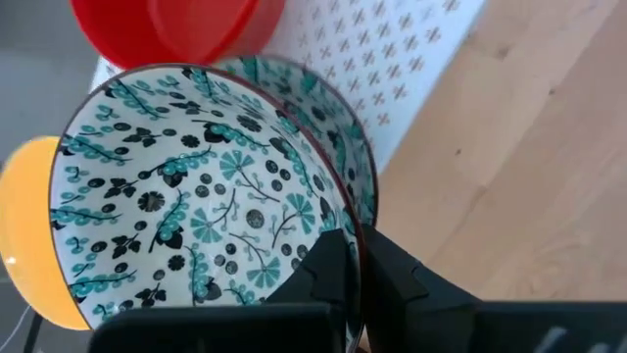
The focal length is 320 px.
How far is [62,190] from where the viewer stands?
5.24 inches

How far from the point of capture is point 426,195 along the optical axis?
0.970 ft

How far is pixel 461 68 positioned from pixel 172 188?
25.2cm

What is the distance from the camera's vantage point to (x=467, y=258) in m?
0.290

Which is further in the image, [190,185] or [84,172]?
[190,185]

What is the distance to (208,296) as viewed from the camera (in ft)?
0.510

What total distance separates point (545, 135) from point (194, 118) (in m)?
0.273

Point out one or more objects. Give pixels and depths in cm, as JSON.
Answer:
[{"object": "speckled bowl", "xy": [197, 197], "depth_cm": 15.9}]

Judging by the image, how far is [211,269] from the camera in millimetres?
159

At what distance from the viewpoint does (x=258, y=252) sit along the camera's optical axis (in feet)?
0.508

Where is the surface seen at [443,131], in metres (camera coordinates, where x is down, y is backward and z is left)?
(-0.043, -0.285, -0.115)

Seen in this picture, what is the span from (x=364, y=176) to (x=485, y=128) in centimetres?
20.0

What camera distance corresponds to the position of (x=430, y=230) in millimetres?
298

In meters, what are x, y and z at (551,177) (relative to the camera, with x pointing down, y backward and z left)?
(-0.001, -0.262, -0.196)

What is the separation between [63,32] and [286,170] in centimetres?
201.3

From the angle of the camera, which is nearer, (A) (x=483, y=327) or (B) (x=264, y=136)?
(A) (x=483, y=327)

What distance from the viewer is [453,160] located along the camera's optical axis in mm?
285

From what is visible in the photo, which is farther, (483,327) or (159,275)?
(159,275)
